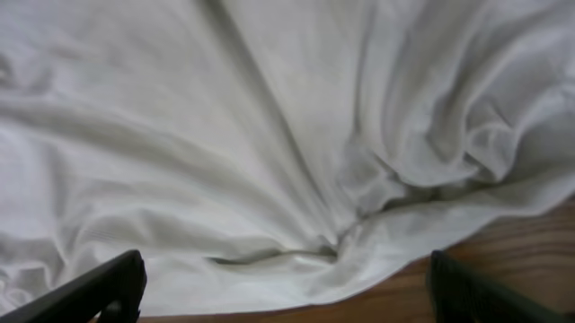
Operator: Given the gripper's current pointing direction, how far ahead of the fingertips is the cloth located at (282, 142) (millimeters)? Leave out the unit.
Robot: 96
